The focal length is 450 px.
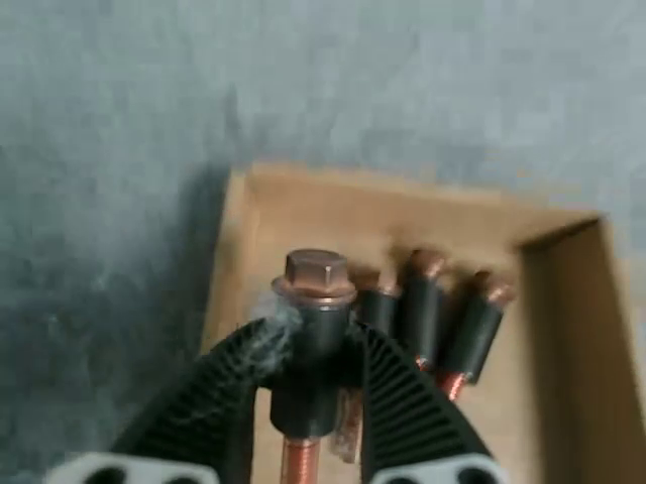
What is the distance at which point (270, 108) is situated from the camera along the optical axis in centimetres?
22.8

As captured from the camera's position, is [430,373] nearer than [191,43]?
Yes

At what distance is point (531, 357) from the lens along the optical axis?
0.20 metres

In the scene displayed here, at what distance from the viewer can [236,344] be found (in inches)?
4.34

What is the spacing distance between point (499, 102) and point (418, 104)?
4.7 cm

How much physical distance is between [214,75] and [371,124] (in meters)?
0.08

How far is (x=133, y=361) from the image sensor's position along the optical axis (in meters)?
0.18

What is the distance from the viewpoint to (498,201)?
0.595 ft

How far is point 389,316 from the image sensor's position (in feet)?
0.59

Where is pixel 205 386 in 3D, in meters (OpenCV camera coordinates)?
(-0.027, 0.030, 0.094)

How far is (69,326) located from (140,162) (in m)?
0.08

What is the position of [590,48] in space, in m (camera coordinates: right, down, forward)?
(0.156, -0.118, 0.277)

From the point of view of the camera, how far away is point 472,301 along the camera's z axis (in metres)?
0.19

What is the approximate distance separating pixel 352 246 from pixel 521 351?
0.09 m

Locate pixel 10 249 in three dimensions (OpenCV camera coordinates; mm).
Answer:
(-132, 3, 186)

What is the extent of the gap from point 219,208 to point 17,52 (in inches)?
5.07

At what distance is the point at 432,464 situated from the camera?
0.08 m

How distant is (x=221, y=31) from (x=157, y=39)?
0.03 m

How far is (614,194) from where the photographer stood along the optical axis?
0.24 metres

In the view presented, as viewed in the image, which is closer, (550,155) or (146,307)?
(146,307)

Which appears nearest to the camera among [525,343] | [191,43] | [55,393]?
[55,393]

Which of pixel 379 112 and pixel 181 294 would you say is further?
pixel 379 112

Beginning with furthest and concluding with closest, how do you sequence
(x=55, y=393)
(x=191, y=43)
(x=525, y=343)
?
(x=191, y=43) → (x=525, y=343) → (x=55, y=393)
